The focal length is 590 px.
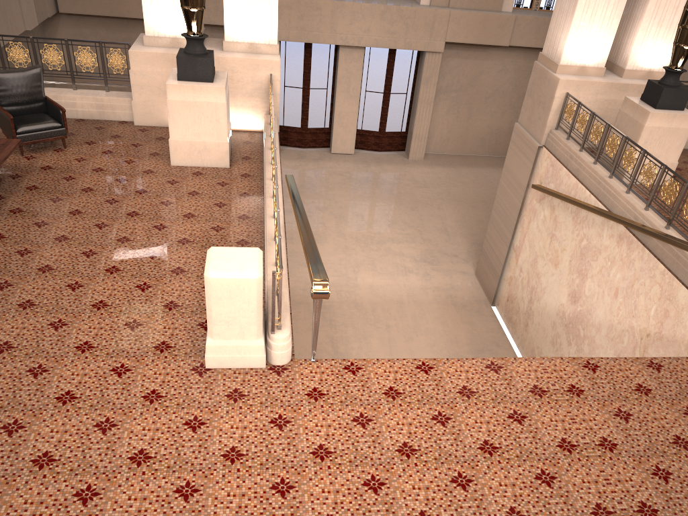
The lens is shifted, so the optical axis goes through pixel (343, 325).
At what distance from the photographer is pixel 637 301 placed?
6.71m

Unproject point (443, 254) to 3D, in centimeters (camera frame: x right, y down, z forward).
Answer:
(202, -145, 1207)

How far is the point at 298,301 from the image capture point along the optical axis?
10.3 metres

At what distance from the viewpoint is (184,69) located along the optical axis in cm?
669

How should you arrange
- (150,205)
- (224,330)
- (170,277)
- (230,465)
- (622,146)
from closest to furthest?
(230,465)
(224,330)
(170,277)
(150,205)
(622,146)

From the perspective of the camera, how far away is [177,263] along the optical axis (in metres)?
5.48

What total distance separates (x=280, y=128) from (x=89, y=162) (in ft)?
30.4

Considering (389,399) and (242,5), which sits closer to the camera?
(389,399)

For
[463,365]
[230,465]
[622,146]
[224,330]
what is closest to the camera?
[230,465]

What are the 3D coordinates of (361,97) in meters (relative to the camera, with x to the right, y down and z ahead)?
(0.46, -5.93, 15.37)

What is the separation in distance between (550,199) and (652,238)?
2.41m

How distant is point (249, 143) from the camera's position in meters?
7.99

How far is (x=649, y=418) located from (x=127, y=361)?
3882 millimetres

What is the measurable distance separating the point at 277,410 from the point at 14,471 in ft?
5.36

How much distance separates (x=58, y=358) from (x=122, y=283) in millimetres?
1038

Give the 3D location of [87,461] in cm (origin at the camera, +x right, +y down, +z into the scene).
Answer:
(-158, 83, 363)

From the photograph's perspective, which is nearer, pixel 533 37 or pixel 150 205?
pixel 150 205

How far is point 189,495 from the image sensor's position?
350 centimetres

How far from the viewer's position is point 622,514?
12.1ft

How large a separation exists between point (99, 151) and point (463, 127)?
11402mm

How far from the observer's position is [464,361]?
4.72m

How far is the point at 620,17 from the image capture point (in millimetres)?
8265

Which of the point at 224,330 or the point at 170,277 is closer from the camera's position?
the point at 224,330
